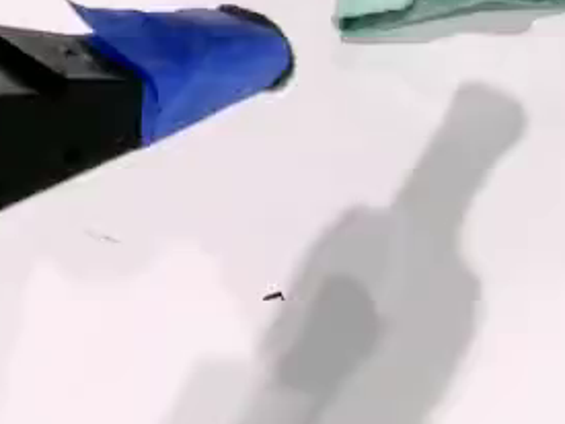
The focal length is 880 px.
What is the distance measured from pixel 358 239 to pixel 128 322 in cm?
6.6

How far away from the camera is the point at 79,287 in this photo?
0.224 metres

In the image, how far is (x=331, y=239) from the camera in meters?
0.174

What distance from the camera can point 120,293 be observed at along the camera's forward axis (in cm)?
21.3

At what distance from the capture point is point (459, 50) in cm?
16.0

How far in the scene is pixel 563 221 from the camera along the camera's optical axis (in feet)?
0.466

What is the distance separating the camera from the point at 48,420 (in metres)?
0.222

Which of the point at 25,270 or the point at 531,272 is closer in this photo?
the point at 531,272

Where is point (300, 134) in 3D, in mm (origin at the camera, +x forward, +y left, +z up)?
(184, -4, 18)

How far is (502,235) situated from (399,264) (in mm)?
22

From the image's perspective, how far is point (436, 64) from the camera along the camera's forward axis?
0.534ft

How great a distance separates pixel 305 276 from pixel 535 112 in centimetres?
5.9

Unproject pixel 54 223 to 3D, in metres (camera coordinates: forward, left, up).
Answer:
(0.235, 0.057, -0.002)

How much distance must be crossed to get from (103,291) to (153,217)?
0.075 ft

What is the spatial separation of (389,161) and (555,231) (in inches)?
1.47

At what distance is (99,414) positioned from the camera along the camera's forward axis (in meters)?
0.211

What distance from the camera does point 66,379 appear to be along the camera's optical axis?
221 millimetres

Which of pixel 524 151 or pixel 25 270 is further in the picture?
pixel 25 270

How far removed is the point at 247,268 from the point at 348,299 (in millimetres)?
27

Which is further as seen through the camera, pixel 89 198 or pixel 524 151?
pixel 89 198

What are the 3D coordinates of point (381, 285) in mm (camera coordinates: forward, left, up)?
(165, -18, -14)
